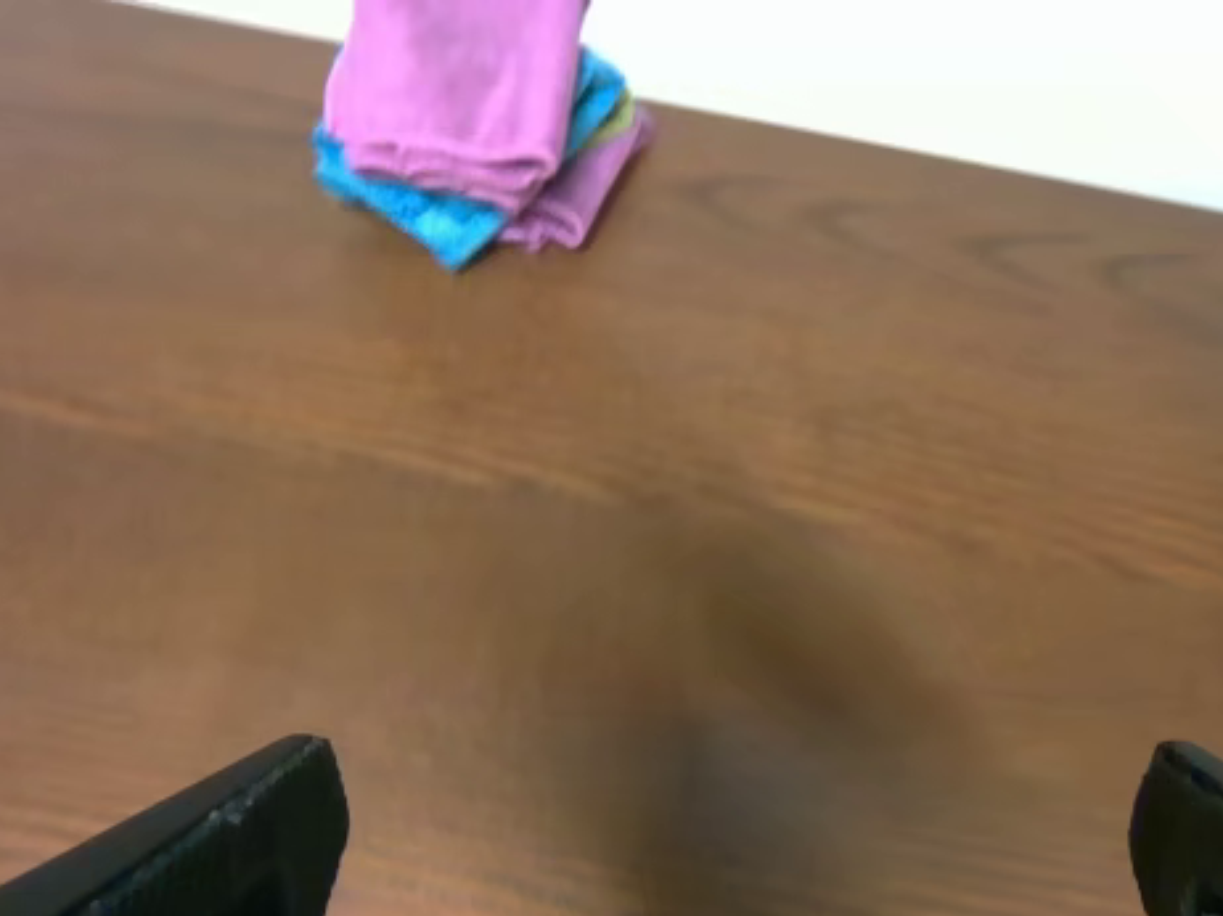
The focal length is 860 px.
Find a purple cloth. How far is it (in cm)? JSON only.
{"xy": [456, 67], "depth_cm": 42.8}
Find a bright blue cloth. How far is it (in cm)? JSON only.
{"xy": [451, 223], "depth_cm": 45.9}
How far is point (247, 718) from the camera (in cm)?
33.1
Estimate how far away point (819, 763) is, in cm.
35.8
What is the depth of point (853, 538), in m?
0.426
